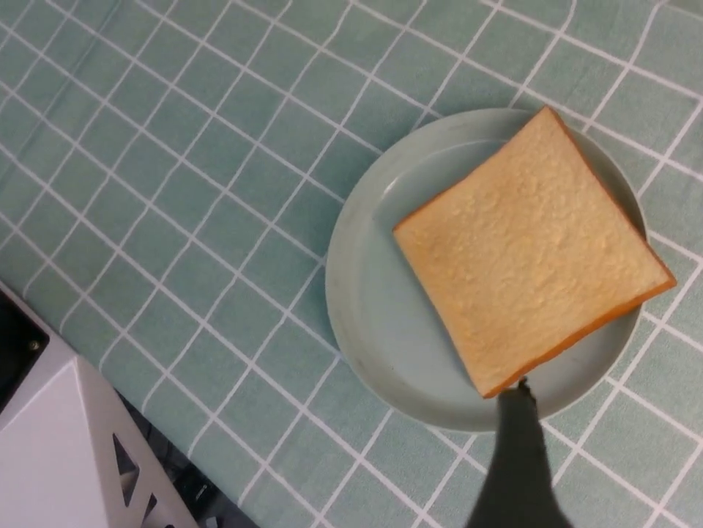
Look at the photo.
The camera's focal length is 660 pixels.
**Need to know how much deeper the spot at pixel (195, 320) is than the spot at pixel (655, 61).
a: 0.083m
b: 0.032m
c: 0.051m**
a

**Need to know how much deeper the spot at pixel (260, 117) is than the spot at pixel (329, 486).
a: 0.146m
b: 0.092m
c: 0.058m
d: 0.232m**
b

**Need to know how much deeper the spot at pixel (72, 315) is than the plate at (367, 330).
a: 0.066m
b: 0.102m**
b

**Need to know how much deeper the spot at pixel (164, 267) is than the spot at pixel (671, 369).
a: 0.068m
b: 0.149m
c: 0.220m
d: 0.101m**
b

